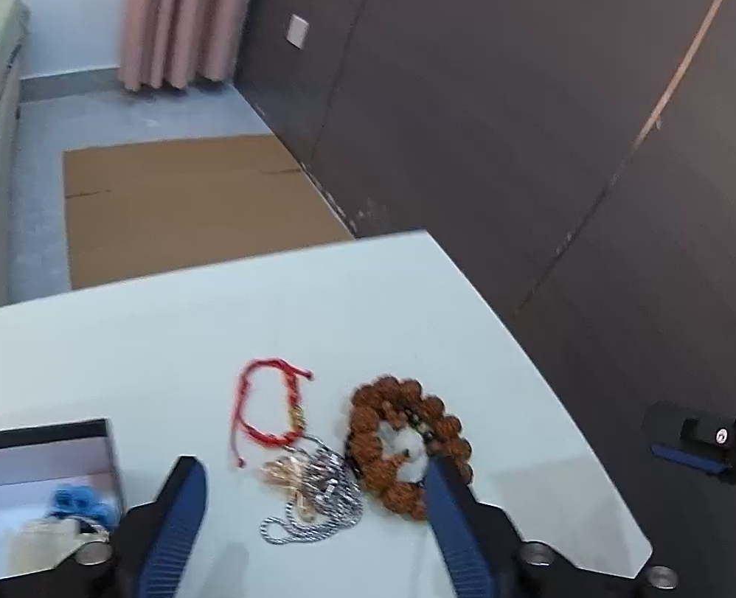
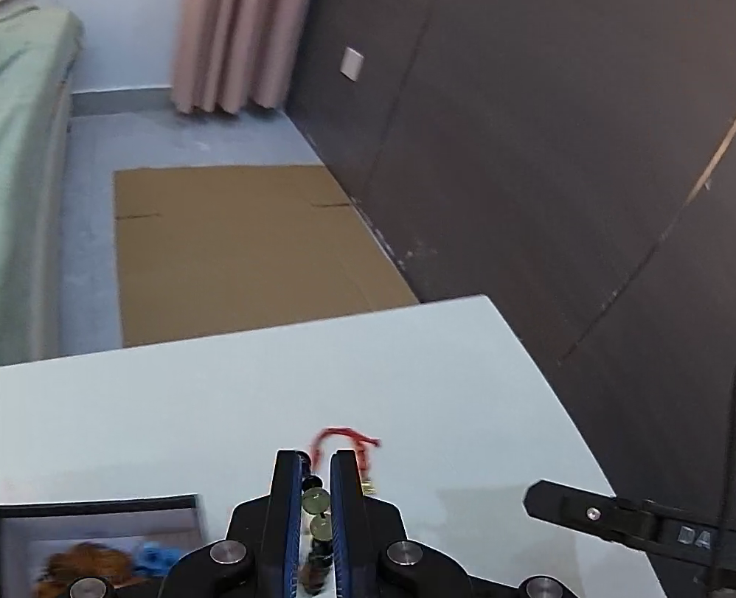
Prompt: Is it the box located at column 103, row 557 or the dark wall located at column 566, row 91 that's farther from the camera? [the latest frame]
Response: The dark wall.

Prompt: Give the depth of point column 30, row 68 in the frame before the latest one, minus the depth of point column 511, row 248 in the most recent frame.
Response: 9.9 inches.

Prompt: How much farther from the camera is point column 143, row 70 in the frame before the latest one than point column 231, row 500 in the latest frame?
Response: 40.5 inches.

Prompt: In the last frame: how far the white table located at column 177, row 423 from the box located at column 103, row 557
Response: Approx. 4.2 inches.

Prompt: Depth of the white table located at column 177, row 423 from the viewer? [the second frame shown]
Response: Approx. 10.2 inches.

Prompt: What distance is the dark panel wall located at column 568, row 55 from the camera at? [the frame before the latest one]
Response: Approx. 23.7 inches.

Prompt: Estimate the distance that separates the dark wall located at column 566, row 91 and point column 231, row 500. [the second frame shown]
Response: Approx. 31.2 inches.

